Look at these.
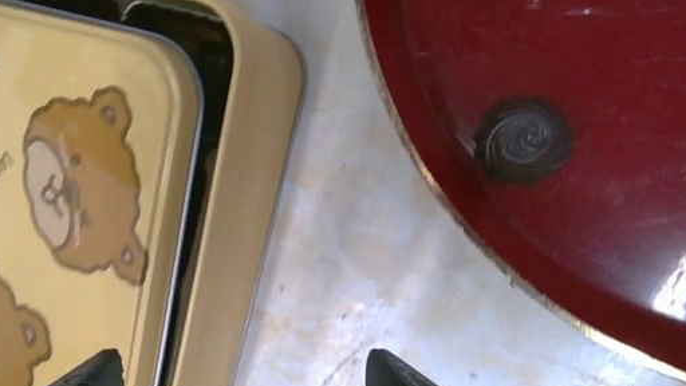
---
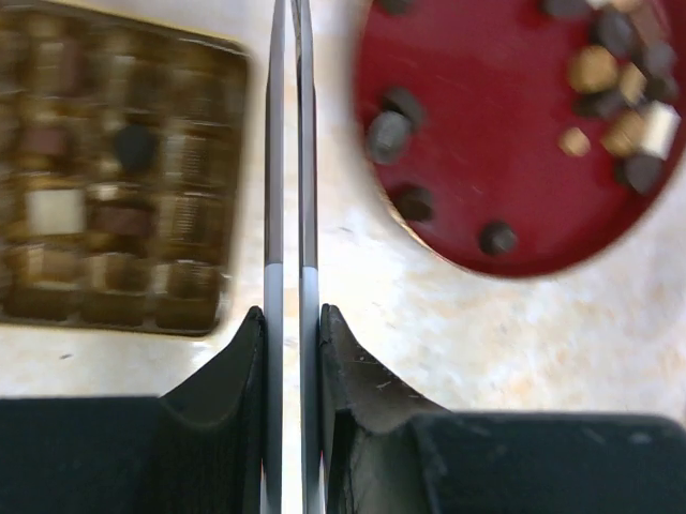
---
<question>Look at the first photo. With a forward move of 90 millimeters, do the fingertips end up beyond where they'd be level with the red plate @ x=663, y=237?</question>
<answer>yes</answer>
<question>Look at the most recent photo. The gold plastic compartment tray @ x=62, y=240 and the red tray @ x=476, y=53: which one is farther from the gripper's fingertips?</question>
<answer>red tray</answer>
